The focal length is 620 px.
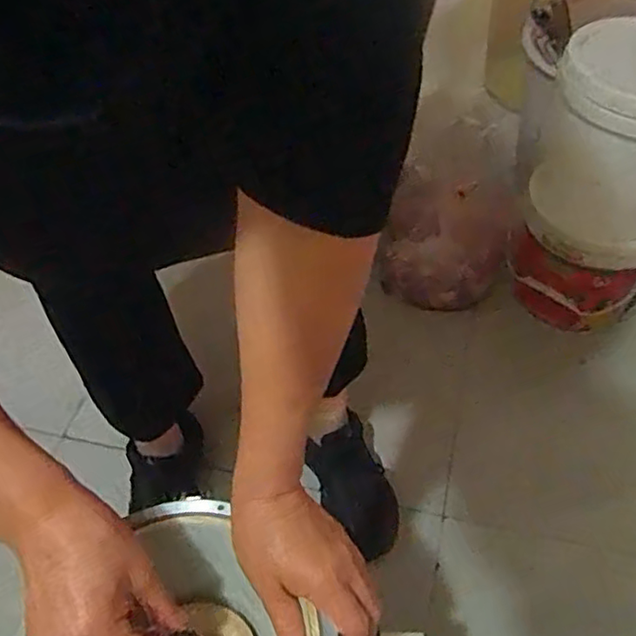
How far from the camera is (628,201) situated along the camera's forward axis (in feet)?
2.750

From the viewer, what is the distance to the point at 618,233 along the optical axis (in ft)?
2.769

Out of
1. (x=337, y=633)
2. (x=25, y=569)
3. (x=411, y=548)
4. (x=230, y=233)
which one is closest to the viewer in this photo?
(x=25, y=569)

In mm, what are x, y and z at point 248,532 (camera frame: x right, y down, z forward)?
(-46, 145, 408)

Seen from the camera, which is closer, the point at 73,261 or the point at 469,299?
the point at 73,261

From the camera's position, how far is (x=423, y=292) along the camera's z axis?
1.109 meters

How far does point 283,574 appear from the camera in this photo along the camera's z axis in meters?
0.395

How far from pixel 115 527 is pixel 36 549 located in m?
0.042

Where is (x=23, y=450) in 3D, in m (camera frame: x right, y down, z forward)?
(-0.167, 0.077, 0.360)

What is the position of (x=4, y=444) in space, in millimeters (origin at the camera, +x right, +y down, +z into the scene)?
(-175, 72, 355)

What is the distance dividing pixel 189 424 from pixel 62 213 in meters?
0.367

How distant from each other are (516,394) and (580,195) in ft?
1.124

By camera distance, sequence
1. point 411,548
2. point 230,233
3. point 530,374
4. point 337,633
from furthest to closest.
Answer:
point 530,374 > point 411,548 > point 230,233 > point 337,633

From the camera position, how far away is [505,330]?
1095mm

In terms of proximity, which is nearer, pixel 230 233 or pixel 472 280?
pixel 230 233

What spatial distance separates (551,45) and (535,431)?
66.3 cm

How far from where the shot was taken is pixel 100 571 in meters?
0.351

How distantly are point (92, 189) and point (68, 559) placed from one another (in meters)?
0.340

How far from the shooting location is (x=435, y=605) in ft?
2.533

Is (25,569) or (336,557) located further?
(336,557)

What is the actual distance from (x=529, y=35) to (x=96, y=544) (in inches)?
43.77

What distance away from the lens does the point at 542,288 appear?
103.4cm

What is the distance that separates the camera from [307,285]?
1.118ft
